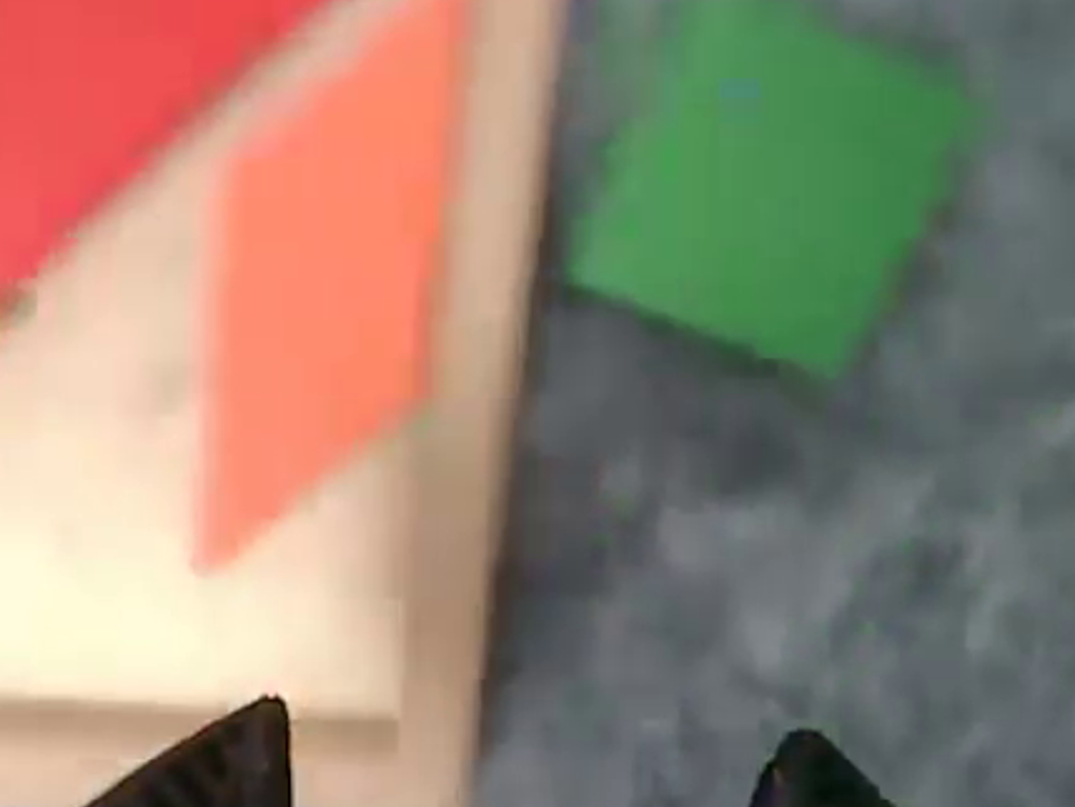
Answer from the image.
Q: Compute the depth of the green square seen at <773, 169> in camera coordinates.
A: 13.1 cm.
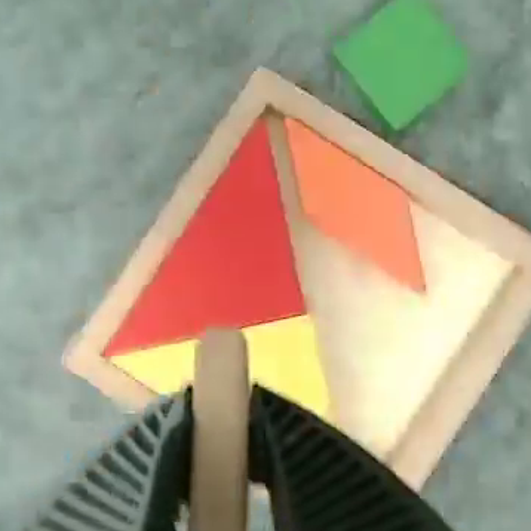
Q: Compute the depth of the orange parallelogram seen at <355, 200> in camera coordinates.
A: 22.9 cm.
